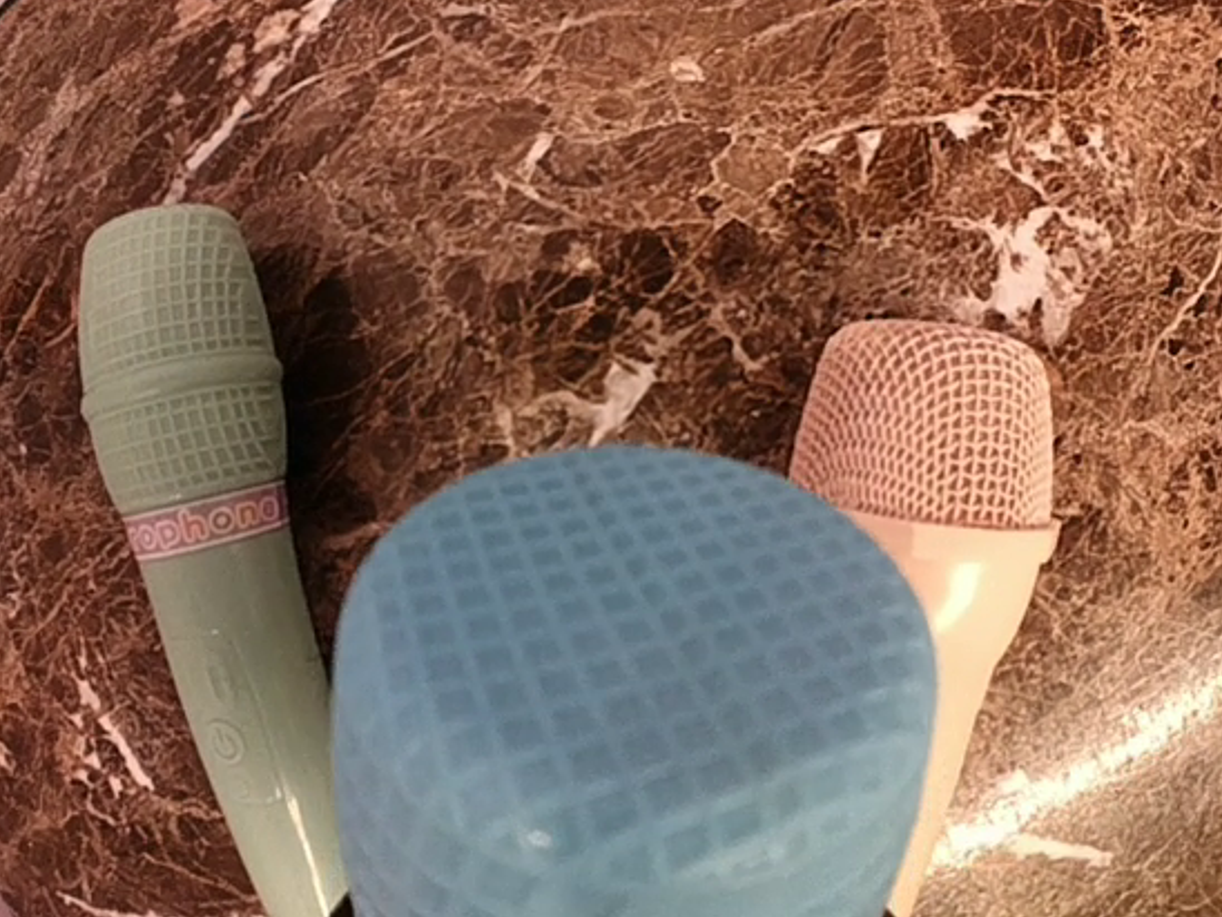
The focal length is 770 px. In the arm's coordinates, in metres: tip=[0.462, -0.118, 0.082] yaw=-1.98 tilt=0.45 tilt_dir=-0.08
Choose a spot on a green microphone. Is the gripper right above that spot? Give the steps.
Green microphone: at (197, 485)
Where the gripper would land: (651, 698)
Gap right in the picture ≈ -0.082 m
Gap up in the picture ≈ 0.047 m
Picture right, in the arm's axes = (cos(yaw), sin(yaw)) = (cos(-1.98), sin(-1.98)) = (-0.398, -0.917)
Picture up, in the arm's axes = (-sin(yaw), cos(yaw)) = (0.917, -0.398)
Move = gap right × picture right + gap up × picture up = -0.082 × (-0.398, -0.917) + 0.047 × (0.917, -0.398) = (0.076, 0.056) m
Target = tip + move = (0.462, -0.118) + (0.076, 0.056) = (0.538, -0.062) m
Length of the move = √(0.076² + 0.056²) = 0.094 m
Lined up (within 0.02 m)? 0.094 ≥ 0.02, so no
